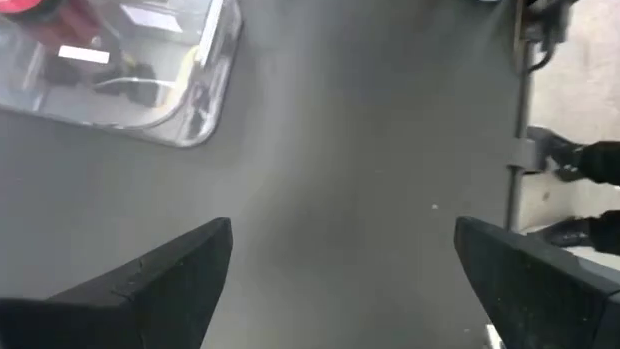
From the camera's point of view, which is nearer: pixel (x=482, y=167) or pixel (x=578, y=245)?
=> Pixel (x=482, y=167).
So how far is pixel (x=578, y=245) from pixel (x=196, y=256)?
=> 140.1cm.
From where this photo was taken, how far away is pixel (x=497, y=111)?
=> 30.6cm.
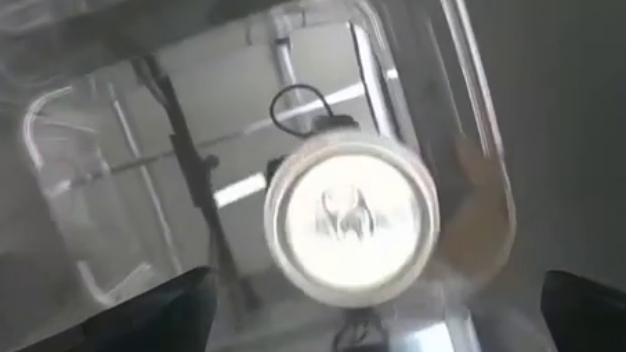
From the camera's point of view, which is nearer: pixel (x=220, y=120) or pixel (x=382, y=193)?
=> Pixel (x=382, y=193).
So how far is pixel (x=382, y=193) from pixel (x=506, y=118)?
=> 16.2cm.
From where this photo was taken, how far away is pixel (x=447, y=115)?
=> 27.5cm.
